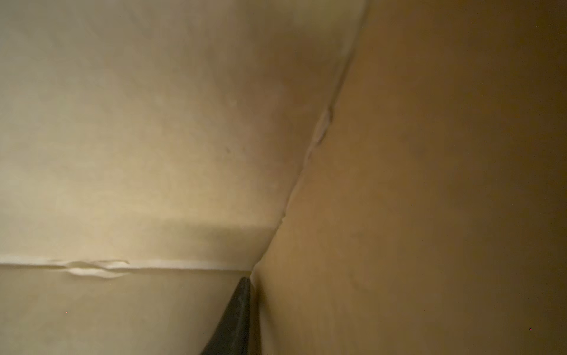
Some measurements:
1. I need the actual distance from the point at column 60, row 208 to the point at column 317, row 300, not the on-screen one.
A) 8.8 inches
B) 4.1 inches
B)
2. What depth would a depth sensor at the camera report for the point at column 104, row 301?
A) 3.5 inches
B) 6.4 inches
A)
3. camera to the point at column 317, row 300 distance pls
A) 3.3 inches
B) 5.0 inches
A)
